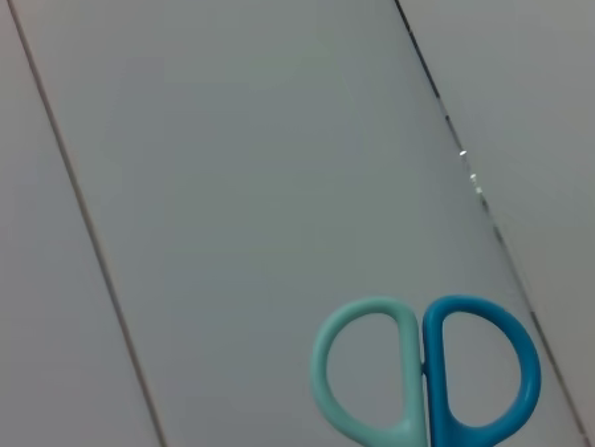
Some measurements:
Q1. Estimate, in the real 3D scene, the distance from point <423, 86> to point <534, 25>. Round it. Answer in a sentence.
A1. Point <423, 86> and point <534, 25> are 0.11 m apart.

Q2. From where this photo was taken, how far away is point <514, 200>? Round it. Answer in a sentence.
A2. From the viewpoint of this photo, point <514, 200> is 0.74 m away.

Q3. Give me the direct distance from point <131, 344> to point <514, 200>. Round it. Answer in a sentence.
A3. Going straight from point <131, 344> to point <514, 200> covers 0.41 m.

Q4. Is point <423, 86> nearer the camera than point <208, 418>, or is it the reverse? Answer in a sentence.
A4. Of point <423, 86> and point <208, 418>, the lower depth value goes to point <208, 418>.

Q5. hey which is further back, point <131, 344> or point <546, 235>
Answer in a sentence.
A5. Between point <131, 344> and point <546, 235>, the greater distance from the camera belongs to point <546, 235>.

Q6. If you measured straight from point <208, 418> to point <394, 24> with a ruler, what would you get? Round it. Answer in a sentence.
A6. A string stretched from point <208, 418> to point <394, 24> would measure 0.43 m.

Q7. Depth estimate for point <394, 24>, please. Round it. Answer in a sentence.
A7. The z-distance from the camera to point <394, 24> is 0.76 m.

Q8. So how far away from us is point <534, 25> in this picture? Round it. Answer in a sentence.
A8. By my estimate, point <534, 25> is 0.70 m from the camera.

